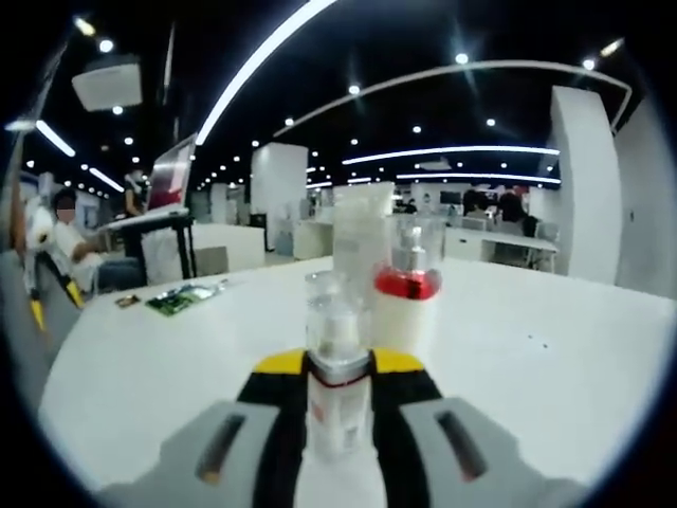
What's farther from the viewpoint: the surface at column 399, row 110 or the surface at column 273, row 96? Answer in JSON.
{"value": "surface at column 399, row 110"}
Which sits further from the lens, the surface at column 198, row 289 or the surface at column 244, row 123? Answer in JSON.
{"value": "surface at column 244, row 123"}
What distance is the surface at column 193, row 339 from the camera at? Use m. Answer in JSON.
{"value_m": 0.24}
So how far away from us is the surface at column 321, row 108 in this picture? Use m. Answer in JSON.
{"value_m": 3.11}
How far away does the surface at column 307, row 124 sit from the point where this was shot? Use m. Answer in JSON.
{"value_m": 3.96}
